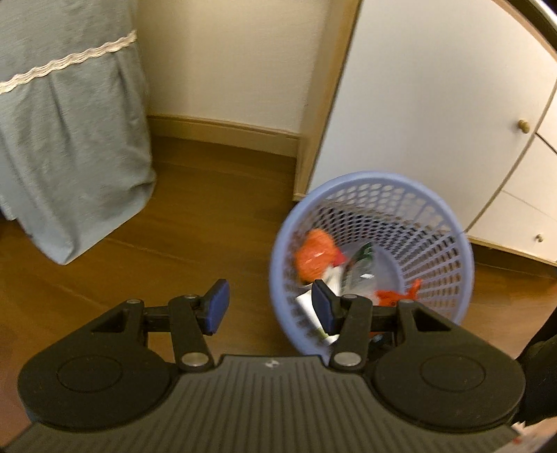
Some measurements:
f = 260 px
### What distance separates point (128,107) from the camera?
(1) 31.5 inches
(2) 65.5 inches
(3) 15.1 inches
3

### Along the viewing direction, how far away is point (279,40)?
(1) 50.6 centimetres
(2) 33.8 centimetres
1

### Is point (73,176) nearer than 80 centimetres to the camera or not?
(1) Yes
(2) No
1

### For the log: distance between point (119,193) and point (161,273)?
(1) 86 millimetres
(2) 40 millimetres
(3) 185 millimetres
3

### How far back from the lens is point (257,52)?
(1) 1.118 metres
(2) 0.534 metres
2

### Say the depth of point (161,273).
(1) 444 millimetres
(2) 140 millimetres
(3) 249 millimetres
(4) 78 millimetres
1

